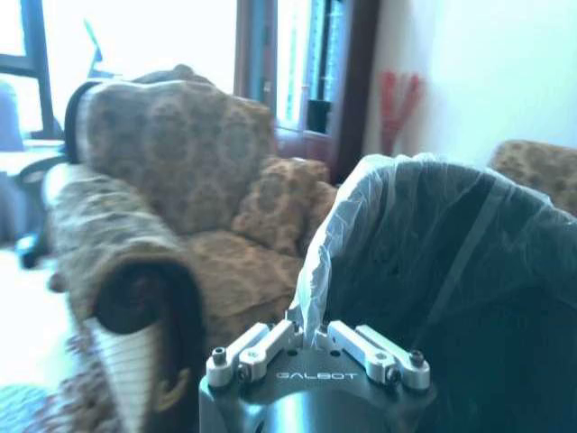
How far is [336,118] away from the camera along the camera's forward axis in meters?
2.568

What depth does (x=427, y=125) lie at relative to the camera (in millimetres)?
2382

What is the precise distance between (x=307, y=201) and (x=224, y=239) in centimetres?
43.8

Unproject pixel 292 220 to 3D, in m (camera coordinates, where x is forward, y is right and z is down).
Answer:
(1.408, 0.000, 0.012)

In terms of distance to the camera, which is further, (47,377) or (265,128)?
(265,128)

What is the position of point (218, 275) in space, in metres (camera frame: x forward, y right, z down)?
(1.144, -0.290, 0.172)

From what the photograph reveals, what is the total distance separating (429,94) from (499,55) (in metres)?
0.480

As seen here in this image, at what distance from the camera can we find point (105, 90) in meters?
1.198

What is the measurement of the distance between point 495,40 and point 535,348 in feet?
7.851

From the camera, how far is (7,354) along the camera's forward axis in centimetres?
135.0

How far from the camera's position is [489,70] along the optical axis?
205.3 cm

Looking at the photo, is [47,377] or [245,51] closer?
[47,377]

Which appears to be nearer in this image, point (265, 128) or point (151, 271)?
point (151, 271)

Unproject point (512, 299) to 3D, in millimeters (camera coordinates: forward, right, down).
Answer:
(222, 169, 48)

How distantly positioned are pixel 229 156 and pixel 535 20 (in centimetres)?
203.6

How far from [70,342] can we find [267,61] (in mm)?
2595

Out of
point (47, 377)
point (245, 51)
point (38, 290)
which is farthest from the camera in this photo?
point (245, 51)

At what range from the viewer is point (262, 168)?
1.614 meters

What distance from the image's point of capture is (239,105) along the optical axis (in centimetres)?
160.1

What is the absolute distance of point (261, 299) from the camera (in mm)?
1101

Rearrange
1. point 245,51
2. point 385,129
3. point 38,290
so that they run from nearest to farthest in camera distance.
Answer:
point 38,290 < point 385,129 < point 245,51

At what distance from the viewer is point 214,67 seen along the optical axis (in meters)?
3.518

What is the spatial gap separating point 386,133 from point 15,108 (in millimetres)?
2973
